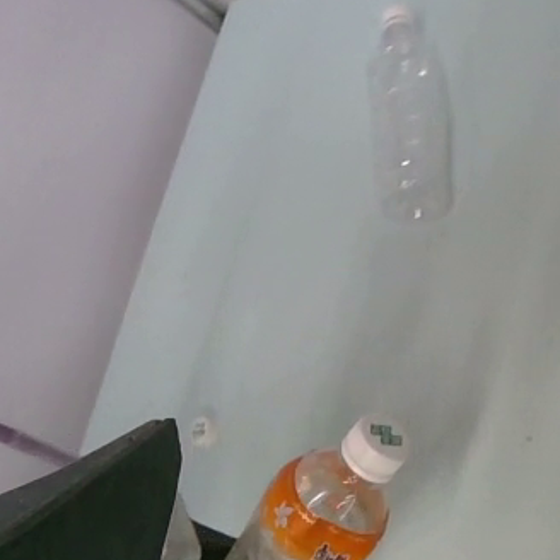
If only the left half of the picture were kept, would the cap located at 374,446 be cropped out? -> yes
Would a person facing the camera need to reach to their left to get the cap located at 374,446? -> yes
